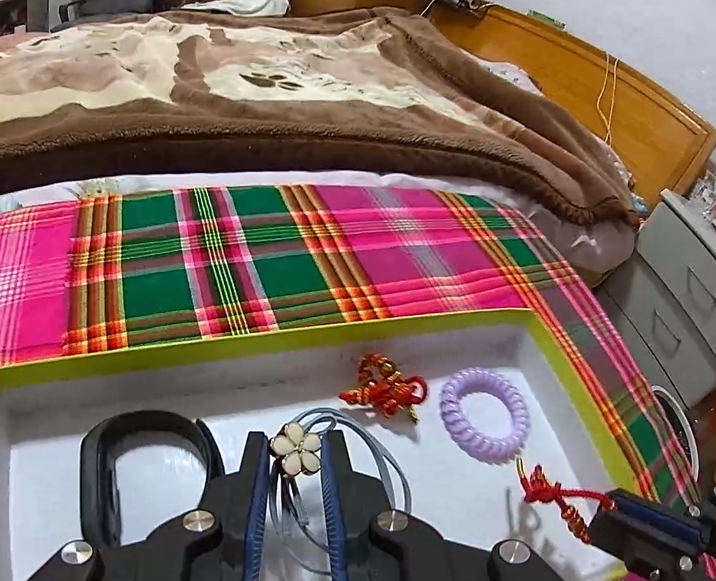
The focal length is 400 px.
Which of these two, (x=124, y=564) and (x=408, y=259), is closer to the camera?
(x=124, y=564)

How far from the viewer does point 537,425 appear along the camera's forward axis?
0.669 ft

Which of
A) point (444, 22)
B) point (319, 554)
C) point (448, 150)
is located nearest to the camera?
point (319, 554)

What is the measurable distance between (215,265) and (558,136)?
2.864 feet

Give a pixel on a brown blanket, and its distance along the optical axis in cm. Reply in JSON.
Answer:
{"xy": [234, 87], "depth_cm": 63.8}

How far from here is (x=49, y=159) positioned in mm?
289

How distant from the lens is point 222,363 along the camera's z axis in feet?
0.49

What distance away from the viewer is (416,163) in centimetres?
46.8

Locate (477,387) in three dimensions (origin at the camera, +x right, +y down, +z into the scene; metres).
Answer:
(0.065, 0.050, 0.205)

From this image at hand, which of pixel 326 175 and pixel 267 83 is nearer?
pixel 326 175

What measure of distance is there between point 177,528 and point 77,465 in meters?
0.09

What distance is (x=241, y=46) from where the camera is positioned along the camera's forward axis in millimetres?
938

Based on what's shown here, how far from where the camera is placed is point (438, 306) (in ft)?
0.82

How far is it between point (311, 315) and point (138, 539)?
0.456ft

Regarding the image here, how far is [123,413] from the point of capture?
12.6cm

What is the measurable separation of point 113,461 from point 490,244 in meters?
0.30

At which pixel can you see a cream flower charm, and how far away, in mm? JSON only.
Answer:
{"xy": [296, 445], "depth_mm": 115}

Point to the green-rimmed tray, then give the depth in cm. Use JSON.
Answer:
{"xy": [234, 341], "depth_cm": 14.9}

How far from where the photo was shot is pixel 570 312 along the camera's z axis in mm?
294

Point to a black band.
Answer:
(143, 439)

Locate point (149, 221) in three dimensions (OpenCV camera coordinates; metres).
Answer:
(-0.130, -0.047, 0.227)
